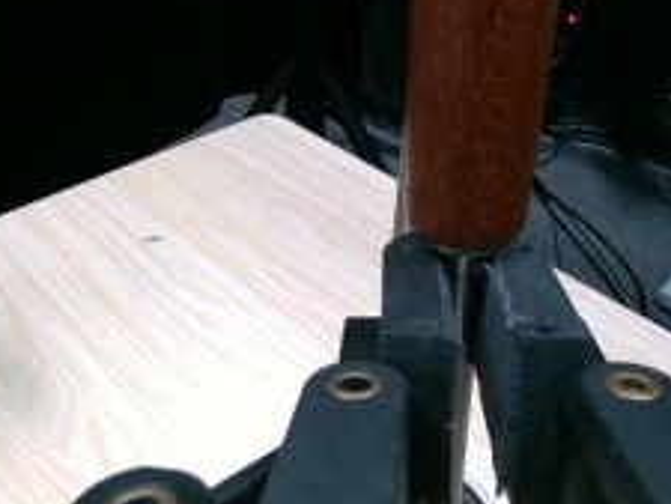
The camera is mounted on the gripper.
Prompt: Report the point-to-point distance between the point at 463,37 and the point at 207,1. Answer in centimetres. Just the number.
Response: 122.6

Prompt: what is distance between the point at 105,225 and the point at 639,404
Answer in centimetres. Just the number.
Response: 55.2

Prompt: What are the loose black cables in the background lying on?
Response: The grey floor

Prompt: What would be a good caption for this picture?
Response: A robot gripper holds a tool with a reddish-brown handle over a light wood-grain table.

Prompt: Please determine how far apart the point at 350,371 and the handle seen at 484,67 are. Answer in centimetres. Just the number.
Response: 4.1

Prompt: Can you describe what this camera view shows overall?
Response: A black two-finger gripper reaches in from the bottom of the view and holds a thin metal piece attached to a reddish-brown, wood-like cylinder. Behind it is a pale table with a wood-grain surface and a rounded corner. The background is dark, with black cables on a grey floor and a small red light.

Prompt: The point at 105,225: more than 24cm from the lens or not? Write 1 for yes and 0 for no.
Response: 1

